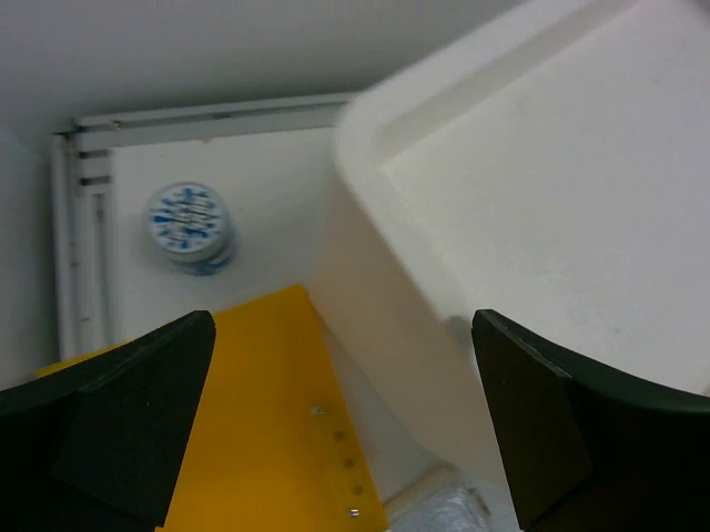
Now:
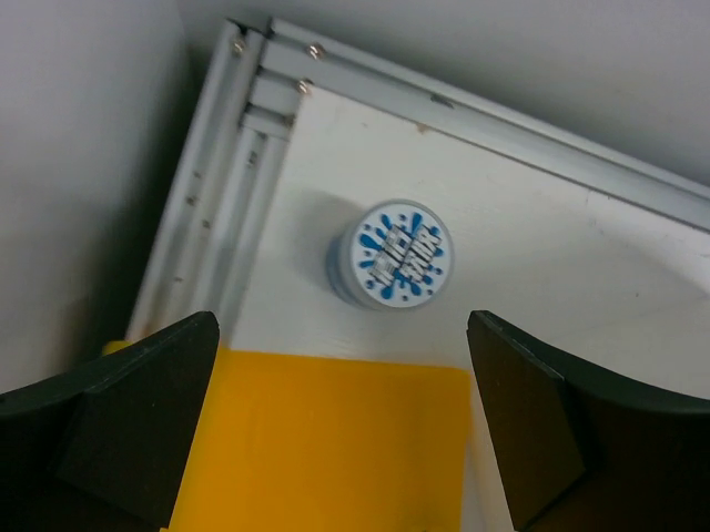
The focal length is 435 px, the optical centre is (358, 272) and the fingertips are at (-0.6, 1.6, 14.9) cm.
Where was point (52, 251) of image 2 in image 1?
out of view
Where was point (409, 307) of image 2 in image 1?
[206, 248]
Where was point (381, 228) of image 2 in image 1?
[165, 207]
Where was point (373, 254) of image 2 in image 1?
[166, 225]
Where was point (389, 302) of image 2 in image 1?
[189, 249]
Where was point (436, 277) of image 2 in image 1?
[217, 221]
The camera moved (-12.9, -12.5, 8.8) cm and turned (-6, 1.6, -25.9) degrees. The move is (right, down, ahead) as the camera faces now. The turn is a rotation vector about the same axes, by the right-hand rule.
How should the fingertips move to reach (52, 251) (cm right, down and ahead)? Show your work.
In image 1: out of view, so can't triangulate
Estimated depth ≈ 25.6 cm
Right of the camera ≈ -18.2 cm
Down from the camera ≈ -1.3 cm
From the fingertips = (right, down, depth) − fingertips = (-18.2, -1.3, 25.6) − (-0.6, 1.6, 14.9) = (-17.6, -2.9, 10.7) cm
Would closing now pinch that exact spot? no
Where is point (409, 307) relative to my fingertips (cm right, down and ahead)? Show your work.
In image 1: (206, 248)
Lens distortion: small
Corrected for the turn = (206, 248) rotated by (6, -1.6, 25.9) degrees = (226, 134)
Shift in x = 226 − 409 = -183 px
Pixels from centre = 226 − 358 = -132 px
Depth = (focal length × move right − pixels from centre × move ahead) ÷ shift = (435 × (-12.9) − (-132) × 8.8) ÷ (-183) = (-5611.5 − (-1161.6)) ÷ (-183) = -4449.9 ÷ (-183) = 24.3 cm
Right of the camera = (x − centre x) × depth ÷ focal length = (409 − 358) × 24.3 ÷ 435 = 2.8 cm
Down from the camera = (y − centre y) × depth ÷ focal length = (307 − 272) × 24.3 ÷ 435 = 2.0 cm
From the fingertips = (right, down, depth) − fingertips = (2.8, 2.0, 24.3) − (-0.6, 1.6, 14.9) = (3.4, 0.4, 9.4) cm
Would closing now pinch that exact spot? no
